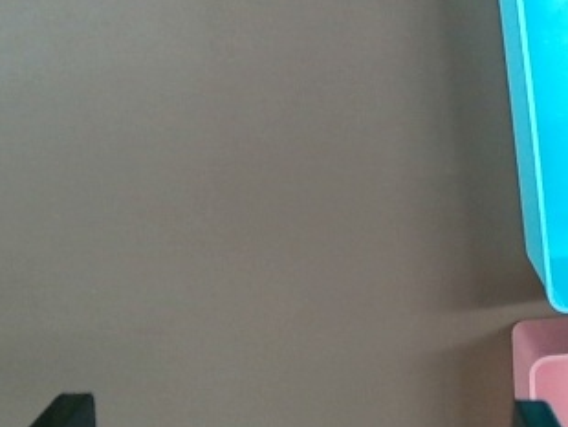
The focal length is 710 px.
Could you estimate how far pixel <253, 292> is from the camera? Approx. 62.0 centimeters
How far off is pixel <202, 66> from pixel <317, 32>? Approx. 9.9 centimeters
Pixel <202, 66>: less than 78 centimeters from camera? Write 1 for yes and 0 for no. 1
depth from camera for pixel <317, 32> Approx. 57.2 centimeters
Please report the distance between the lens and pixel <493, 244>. Approx. 59.3 centimeters
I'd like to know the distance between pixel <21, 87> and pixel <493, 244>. Approx. 41.7 centimeters
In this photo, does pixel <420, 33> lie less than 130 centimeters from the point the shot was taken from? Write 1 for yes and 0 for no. 1
